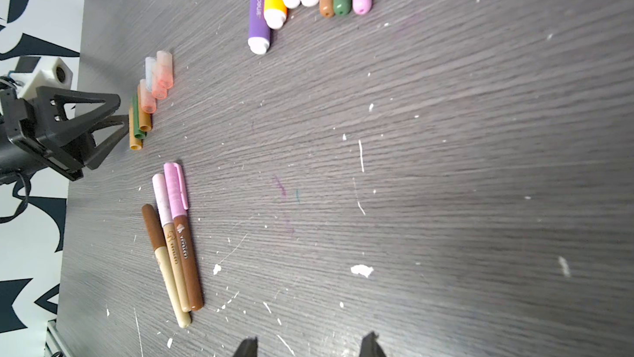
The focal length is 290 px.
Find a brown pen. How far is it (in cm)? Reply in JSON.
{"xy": [176, 188], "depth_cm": 28.2}
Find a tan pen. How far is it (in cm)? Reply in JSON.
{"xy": [150, 217], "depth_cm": 31.3}
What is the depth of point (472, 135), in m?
0.125
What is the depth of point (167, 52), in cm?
32.7
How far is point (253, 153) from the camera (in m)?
0.222
